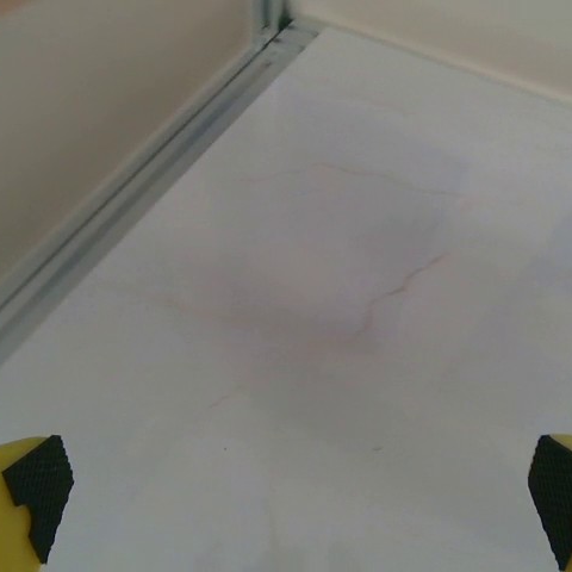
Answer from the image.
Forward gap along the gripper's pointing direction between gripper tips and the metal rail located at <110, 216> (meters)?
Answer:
Around 0.270 m forward.
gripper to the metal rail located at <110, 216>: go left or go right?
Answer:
Left, no doubt.
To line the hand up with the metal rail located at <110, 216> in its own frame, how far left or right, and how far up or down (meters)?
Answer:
It's 0.138 m left and 0.034 m down in the gripper's frame.
